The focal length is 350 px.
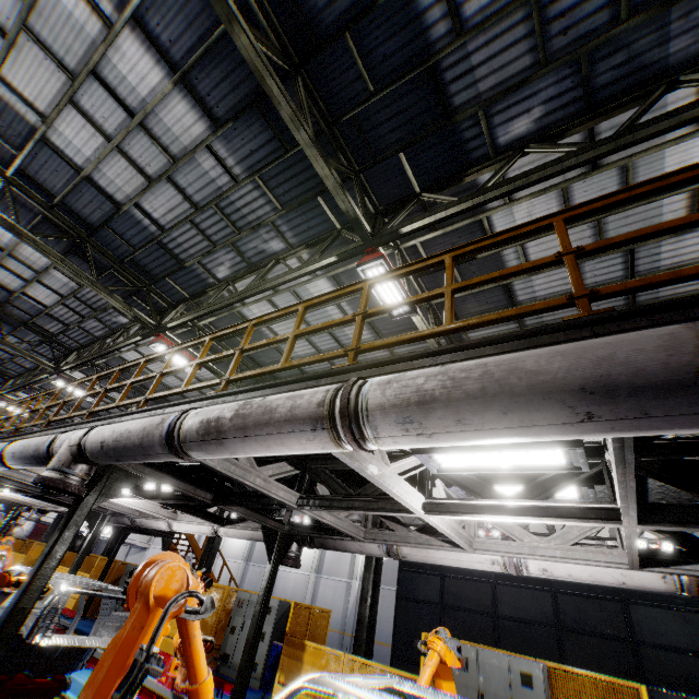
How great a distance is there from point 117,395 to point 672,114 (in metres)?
22.6

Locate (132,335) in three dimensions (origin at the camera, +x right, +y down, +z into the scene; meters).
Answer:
(-7.15, -0.45, 11.52)

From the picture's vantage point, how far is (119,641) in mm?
2109

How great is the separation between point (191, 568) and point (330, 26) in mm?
7071

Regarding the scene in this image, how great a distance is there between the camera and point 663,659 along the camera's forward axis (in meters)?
10.1

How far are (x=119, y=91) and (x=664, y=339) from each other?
29.2 feet

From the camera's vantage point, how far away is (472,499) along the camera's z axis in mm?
3955

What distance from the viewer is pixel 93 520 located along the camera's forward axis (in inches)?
445

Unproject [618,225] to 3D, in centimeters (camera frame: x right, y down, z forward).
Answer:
(524, -241, 680)

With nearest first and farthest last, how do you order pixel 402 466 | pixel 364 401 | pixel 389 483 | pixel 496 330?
pixel 364 401 → pixel 389 483 → pixel 402 466 → pixel 496 330

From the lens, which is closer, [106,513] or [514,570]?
[514,570]

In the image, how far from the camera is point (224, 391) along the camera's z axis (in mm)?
4301

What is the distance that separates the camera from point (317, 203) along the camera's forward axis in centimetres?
759

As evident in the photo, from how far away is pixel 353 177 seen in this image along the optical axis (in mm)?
6812

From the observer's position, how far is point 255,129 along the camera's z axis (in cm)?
660

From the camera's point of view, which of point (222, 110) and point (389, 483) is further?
point (222, 110)

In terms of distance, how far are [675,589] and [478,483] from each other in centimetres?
285

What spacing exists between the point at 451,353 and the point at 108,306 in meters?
13.0

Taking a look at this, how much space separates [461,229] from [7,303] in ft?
53.2

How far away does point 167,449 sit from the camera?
3420 mm

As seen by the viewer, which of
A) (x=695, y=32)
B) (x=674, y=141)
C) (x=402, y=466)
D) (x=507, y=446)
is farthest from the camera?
(x=674, y=141)

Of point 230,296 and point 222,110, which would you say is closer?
point 222,110

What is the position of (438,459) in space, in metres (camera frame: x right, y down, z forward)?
(1.00, 1.24, 3.95)
